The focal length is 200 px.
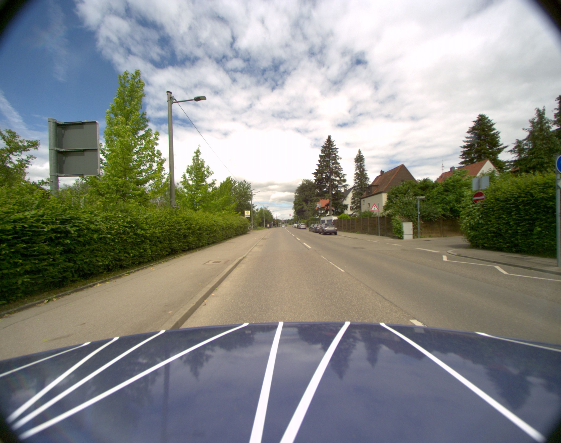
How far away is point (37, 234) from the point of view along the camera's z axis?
3.92 metres

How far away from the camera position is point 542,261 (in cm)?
732

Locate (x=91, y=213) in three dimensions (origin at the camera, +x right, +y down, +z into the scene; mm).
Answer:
(-5346, -287, 5543)

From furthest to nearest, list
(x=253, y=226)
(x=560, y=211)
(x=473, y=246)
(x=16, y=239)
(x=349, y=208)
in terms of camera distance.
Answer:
(x=349, y=208) > (x=253, y=226) > (x=473, y=246) > (x=560, y=211) > (x=16, y=239)

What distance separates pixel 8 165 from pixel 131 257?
4.29 meters

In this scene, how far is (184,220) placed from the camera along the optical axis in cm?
1012

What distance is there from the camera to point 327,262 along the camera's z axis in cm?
838

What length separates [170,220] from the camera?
9.25m

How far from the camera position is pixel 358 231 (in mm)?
24814

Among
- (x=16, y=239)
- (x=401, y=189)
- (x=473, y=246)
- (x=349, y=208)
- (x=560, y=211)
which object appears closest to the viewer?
(x=16, y=239)

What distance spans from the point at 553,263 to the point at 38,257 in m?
15.0

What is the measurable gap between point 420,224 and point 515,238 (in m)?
8.34

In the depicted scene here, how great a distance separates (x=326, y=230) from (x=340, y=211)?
36.7 m

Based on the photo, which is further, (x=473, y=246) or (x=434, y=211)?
(x=434, y=211)

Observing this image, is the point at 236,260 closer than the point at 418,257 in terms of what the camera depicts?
Yes

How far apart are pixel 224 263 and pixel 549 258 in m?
12.1

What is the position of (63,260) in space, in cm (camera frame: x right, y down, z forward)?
(-503, 85, 456)

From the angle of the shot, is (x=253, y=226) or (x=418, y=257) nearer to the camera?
(x=418, y=257)

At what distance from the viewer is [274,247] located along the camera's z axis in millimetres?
13417

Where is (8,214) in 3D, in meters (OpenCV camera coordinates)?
(-5.22, -0.17, 3.76)

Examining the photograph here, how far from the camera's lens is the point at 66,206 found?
498cm

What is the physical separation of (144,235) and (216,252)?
453 cm

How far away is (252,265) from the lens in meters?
8.00
